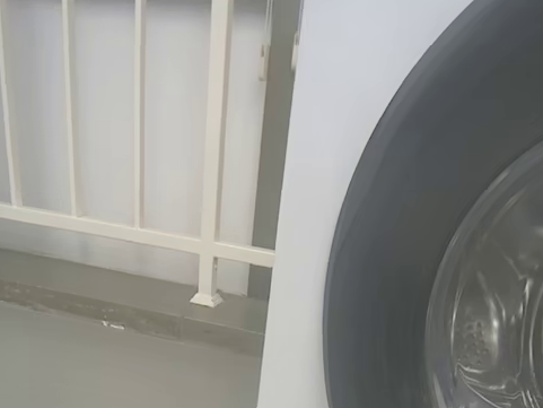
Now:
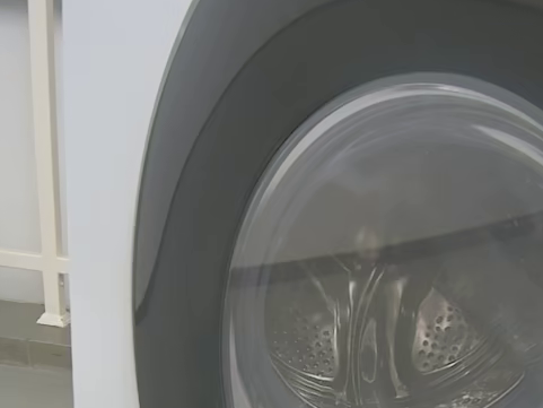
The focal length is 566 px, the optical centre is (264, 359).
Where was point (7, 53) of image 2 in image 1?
[188, 50]
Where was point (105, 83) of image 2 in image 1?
[331, 81]
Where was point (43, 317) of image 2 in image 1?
[196, 296]
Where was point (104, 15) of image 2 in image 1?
[337, 21]
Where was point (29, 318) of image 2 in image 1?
[184, 296]
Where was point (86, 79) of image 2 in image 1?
[314, 78]
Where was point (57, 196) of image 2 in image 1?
[219, 184]
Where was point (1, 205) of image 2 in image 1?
[169, 191]
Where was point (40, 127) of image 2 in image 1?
[211, 119]
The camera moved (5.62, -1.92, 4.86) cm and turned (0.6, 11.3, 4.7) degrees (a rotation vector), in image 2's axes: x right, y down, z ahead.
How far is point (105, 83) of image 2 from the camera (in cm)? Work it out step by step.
Match in image 1: (331, 81)
Lens distortion: small
Without the rotation = (331, 81) rotated by (-0.6, -11.3, -4.7) degrees = (196, 88)
Shift in x = 196 - 105 = 91 px
Pixels from centre = 196 - 264 = -68 px
Depth = (focal length * move right - pixels from centre * move ahead) / shift = (566 * 5.62 - (-68) * 4.86) / 91 = (3180.92 - (-330.48)) / 91 = 3511.4 / 91 = 38.6 cm
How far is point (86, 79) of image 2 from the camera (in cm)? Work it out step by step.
Match in image 1: (314, 78)
Lens distortion: small
Without the rotation = (314, 78) rotated by (-0.6, -11.3, -4.7) degrees = (179, 85)
Shift in x = 179 - 86 = 93 px
Pixels from centre = 179 - 264 = -85 px
Depth = (focal length * move right - pixels from centre * move ahead) / shift = (566 * 5.62 - (-85) * 4.86) / 93 = (3180.92 - (-413.1)) / 93 = 3594.02 / 93 = 38.6 cm
